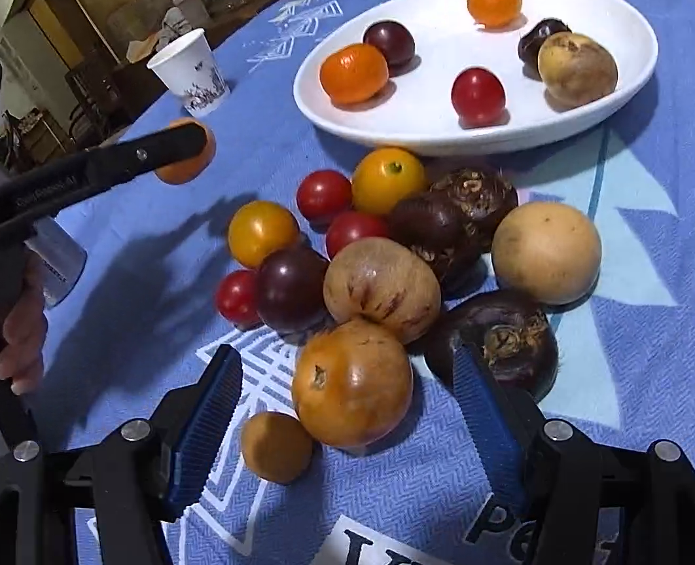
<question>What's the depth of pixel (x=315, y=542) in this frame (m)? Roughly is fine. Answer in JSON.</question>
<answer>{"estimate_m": 0.13}</answer>
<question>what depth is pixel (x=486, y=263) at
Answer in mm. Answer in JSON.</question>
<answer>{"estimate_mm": 170}</answer>
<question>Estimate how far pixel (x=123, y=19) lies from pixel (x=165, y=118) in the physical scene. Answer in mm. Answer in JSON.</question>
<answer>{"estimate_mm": 1679}</answer>
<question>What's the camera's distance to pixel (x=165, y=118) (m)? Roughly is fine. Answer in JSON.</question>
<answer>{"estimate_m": 0.43}</answer>
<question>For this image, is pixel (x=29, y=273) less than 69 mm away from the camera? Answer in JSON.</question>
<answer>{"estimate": false}</answer>
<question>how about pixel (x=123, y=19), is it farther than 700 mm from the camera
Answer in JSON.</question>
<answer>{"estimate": true}</answer>
